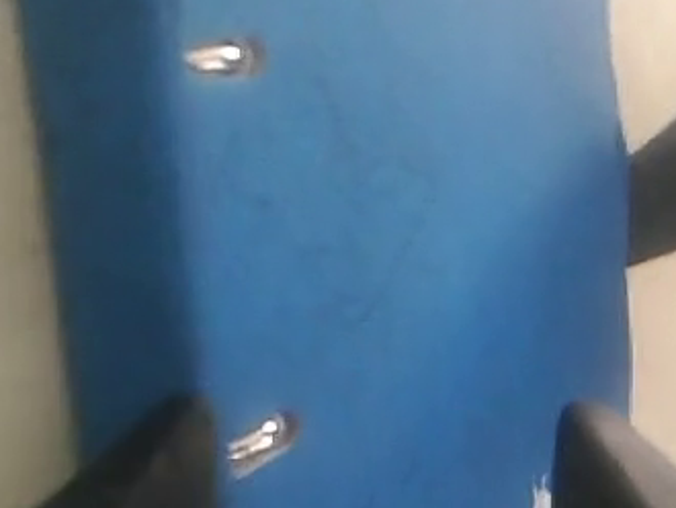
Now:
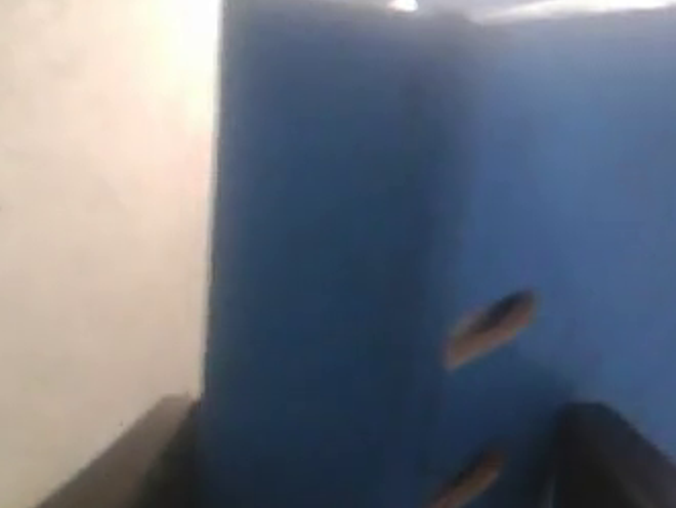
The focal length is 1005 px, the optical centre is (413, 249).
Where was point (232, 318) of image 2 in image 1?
moved
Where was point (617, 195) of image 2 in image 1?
out of view
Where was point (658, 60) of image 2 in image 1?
out of view
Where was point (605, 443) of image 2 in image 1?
on the gripper
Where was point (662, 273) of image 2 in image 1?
out of view
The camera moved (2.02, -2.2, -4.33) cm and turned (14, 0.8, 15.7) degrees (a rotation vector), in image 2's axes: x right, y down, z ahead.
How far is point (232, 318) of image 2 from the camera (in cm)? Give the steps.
Match in image 1: it moved, so can't triangulate
Depth ≈ 9.3 cm
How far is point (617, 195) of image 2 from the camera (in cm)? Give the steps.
Match in image 1: out of view, so can't triangulate
Depth ≈ 10.6 cm
